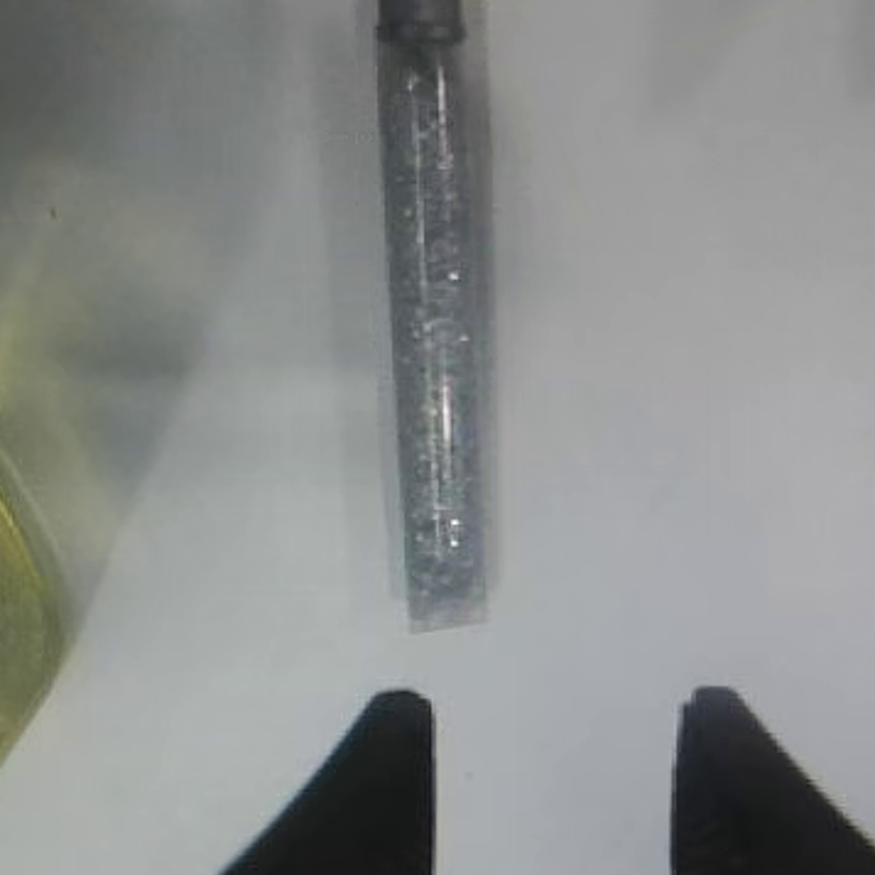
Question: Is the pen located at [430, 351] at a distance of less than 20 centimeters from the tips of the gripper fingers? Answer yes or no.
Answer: yes

